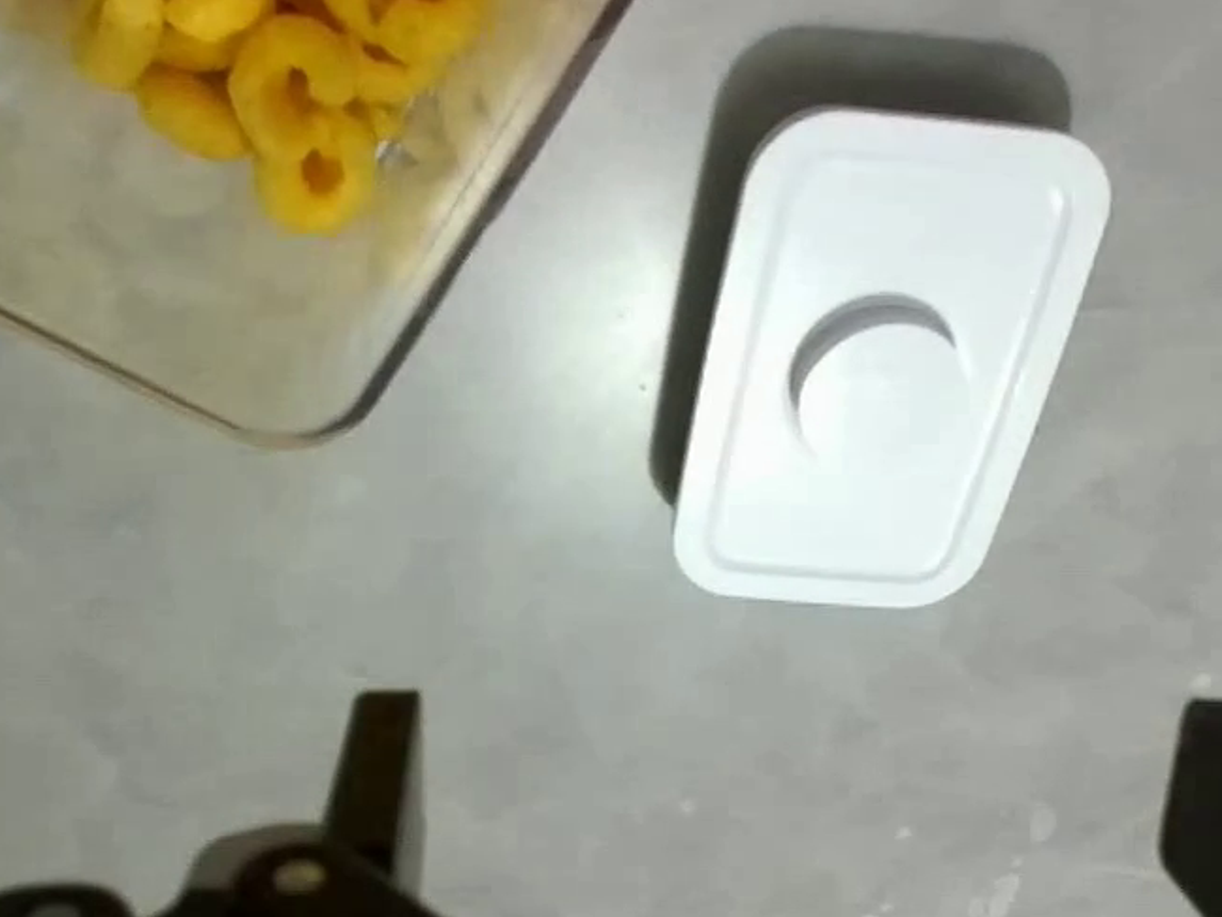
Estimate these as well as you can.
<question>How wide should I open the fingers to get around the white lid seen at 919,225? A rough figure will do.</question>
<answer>~0.11 metres</answer>
